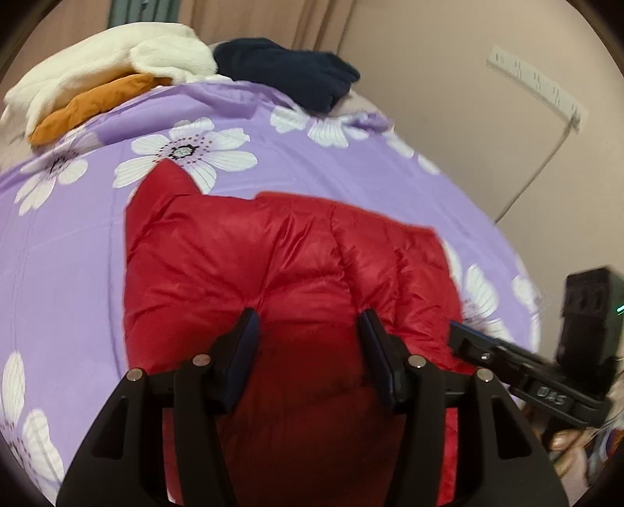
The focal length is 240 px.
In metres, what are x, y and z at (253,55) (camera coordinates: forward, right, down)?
(0.365, -0.127, -0.427)

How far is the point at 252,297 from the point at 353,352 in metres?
0.06

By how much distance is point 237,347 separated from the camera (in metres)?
0.08

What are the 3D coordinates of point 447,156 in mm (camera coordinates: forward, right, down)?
(762, 518, -386)

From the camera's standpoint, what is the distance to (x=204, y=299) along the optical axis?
4.58 inches

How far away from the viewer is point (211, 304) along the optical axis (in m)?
0.12

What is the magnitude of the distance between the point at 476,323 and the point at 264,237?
265mm

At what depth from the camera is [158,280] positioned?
112mm

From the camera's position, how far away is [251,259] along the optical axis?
125 millimetres

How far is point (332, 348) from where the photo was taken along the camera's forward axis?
0.11m

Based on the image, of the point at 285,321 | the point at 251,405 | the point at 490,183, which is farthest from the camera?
the point at 490,183

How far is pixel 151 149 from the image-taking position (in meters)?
0.30

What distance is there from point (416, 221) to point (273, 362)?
296 mm

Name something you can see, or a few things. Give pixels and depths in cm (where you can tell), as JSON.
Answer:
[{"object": "purple flowered bedspread", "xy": [78, 234]}, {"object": "red quilted puffer jacket", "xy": [273, 265], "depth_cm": 12.7}, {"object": "power strip", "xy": [534, 86]}, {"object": "dark navy garment", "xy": [289, 74], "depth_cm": 37.9}]

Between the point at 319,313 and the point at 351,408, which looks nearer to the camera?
the point at 351,408

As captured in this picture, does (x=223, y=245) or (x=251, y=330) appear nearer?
(x=251, y=330)

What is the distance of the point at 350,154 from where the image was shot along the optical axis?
15.60 inches

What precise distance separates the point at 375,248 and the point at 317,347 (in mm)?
66
